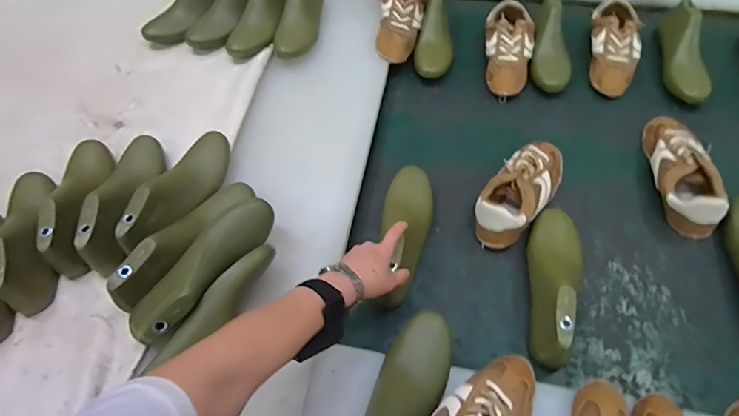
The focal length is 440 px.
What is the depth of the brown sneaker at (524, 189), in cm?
73.4
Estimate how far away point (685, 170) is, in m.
0.704
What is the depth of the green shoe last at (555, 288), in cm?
64.6
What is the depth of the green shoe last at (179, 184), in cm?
68.6
